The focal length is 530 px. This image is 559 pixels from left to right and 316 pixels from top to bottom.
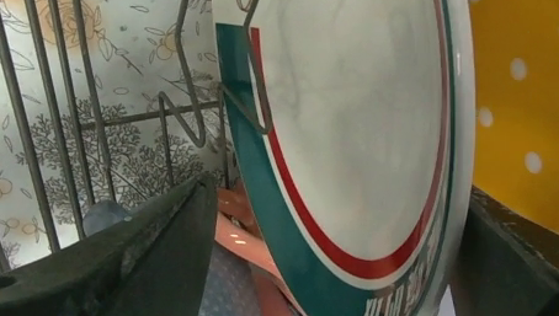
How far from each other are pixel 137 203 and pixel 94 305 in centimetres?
25.0

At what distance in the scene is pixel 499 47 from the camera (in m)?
0.187

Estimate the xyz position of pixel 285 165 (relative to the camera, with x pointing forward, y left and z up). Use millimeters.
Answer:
(243, -3, -3)

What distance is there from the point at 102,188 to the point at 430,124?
0.728ft

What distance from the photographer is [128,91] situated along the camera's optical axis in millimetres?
286

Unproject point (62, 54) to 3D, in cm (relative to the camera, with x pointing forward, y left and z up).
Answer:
(26.5, 10.5, 5.1)

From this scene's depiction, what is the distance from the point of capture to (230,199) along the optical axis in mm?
279

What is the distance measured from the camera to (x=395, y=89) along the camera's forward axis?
152 millimetres

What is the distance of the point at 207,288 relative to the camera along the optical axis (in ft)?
0.804

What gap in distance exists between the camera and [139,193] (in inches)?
12.52

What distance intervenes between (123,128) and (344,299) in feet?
0.534

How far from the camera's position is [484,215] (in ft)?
0.340

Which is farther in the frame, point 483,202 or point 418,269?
point 418,269

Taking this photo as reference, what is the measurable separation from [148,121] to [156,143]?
0.015 metres

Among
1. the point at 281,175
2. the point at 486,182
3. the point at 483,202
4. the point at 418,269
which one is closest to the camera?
the point at 483,202

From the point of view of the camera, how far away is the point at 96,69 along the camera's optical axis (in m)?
0.274

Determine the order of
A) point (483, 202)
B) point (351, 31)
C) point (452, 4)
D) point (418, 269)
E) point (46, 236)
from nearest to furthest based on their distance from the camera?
point (452, 4) < point (483, 202) < point (418, 269) < point (351, 31) < point (46, 236)

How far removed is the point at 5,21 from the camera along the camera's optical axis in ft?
0.818

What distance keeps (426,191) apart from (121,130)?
199 millimetres

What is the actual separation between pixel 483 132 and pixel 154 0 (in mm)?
170

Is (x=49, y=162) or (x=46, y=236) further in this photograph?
(x=46, y=236)

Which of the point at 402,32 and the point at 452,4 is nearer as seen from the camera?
the point at 452,4

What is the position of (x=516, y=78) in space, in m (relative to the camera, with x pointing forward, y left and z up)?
(0.183, -0.085, 0.029)
